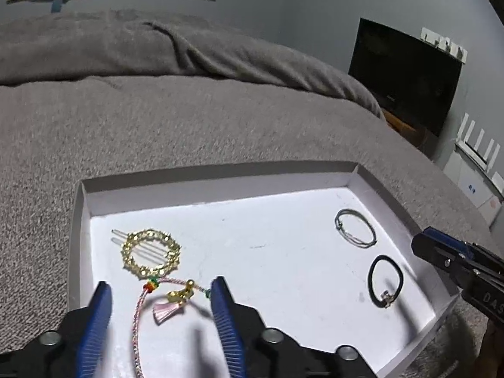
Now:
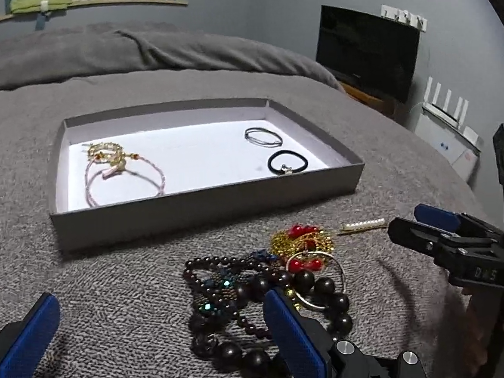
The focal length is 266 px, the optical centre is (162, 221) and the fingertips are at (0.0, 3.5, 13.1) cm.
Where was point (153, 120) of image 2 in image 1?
[215, 188]
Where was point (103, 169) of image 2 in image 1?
[156, 302]
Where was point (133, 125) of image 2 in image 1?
[187, 194]
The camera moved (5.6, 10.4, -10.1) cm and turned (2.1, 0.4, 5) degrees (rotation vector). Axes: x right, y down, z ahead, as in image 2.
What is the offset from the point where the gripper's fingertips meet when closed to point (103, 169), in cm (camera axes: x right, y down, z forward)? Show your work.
Match in image 1: (156, 302)
Lens distortion: small
With the camera's turn undone = (156, 302) rotated by (-2.1, -0.4, -5) degrees = (162, 313)
Shift in y = 313 − 169 = 144 px
Pixels from centre = 313 − 221 = 92 px
Depth = (focal length × move down − pixels from centre × move ahead) / shift = (266 × 10.4 − 92 × (-10.1)) / 144 = (2766.4 − (-929.2)) / 144 = 3695.6 / 144 = 25.7 cm
Right of the camera = (x − centre x) × depth / focal length = (103 − 162) × 25.7 / 266 = -5.7 cm
Down from the camera = (y − centre y) × depth / focal length = (169 − 221) × 25.7 / 266 = -5.0 cm
Offset = (right, down, depth) − fingertips = (-5.7, -5.0, 25.7) − (0.0, 3.5, 13.1) = (-5.7, -8.5, 12.6) cm
Between the fingers? no
